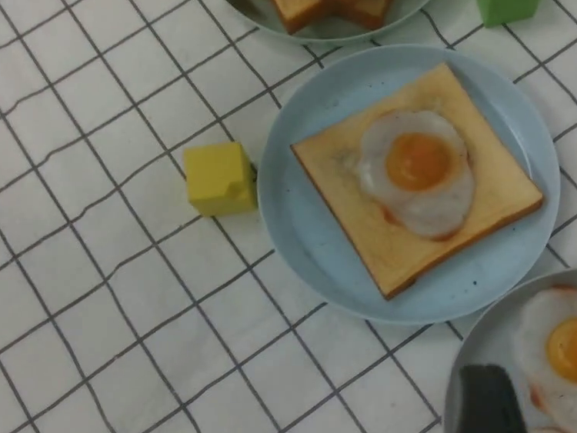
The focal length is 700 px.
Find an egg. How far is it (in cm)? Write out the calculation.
Position in the image: (414, 170)
Endpoints: (371, 123), (466, 214)
Size in pixels = sqrt((466 - 371)^2 + (214 - 123)^2) = 132 px
True size: about 8.5 cm
Depth = focal length * true size / size in pixels = 700 * 8.5 / 132 = 45.1 cm
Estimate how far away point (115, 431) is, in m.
0.417
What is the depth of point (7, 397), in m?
0.429
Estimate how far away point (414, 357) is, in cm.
42.2
